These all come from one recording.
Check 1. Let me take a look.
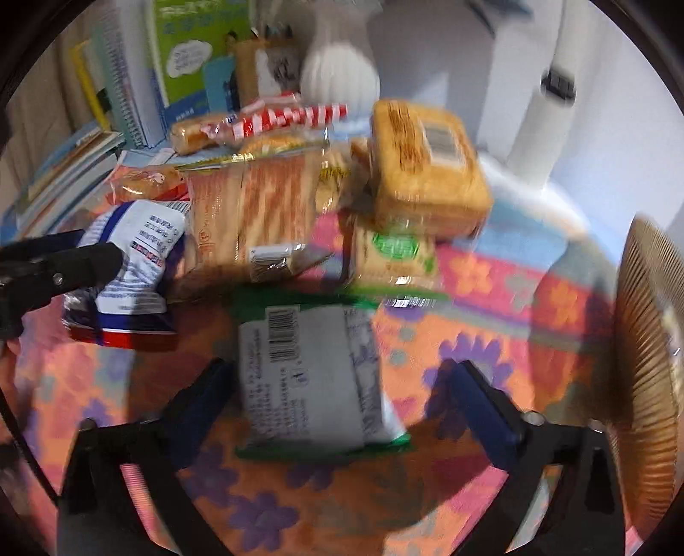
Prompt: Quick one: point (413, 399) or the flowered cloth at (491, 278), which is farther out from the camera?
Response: The flowered cloth at (491, 278)

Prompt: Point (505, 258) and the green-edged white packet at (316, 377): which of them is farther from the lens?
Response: Point (505, 258)

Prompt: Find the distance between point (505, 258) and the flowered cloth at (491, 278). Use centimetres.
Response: Around 2.2 cm

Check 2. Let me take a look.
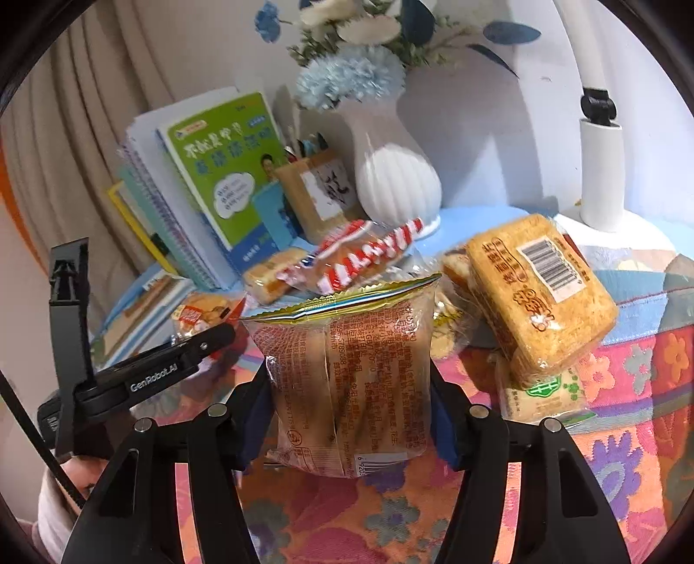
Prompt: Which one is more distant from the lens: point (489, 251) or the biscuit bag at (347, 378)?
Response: Point (489, 251)

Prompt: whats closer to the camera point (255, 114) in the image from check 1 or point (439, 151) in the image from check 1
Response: Point (439, 151) in the image from check 1

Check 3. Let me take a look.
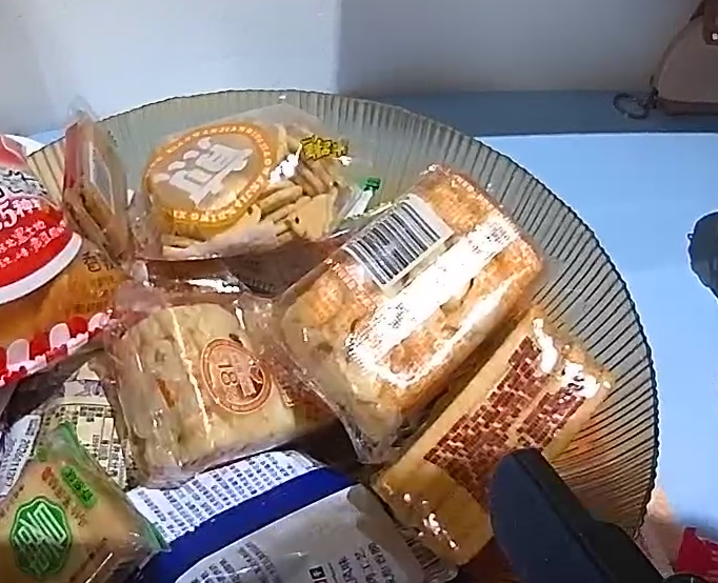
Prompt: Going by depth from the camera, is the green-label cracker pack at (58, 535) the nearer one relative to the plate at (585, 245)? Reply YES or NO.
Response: YES

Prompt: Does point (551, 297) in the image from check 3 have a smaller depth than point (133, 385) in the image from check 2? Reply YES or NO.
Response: NO

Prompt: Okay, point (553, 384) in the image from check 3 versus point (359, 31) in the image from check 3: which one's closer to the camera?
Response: Point (553, 384) in the image from check 3

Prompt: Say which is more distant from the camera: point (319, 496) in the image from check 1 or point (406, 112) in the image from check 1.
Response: Point (406, 112) in the image from check 1

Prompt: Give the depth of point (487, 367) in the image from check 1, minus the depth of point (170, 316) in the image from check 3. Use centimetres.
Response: -7.2 cm

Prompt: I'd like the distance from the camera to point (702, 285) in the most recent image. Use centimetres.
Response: Around 32.9 cm

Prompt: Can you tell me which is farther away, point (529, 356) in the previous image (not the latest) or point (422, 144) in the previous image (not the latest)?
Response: Point (422, 144) in the previous image (not the latest)

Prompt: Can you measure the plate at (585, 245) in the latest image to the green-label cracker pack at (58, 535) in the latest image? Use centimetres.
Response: Around 20.1 cm

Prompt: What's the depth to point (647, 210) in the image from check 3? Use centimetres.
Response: Around 36.8 cm

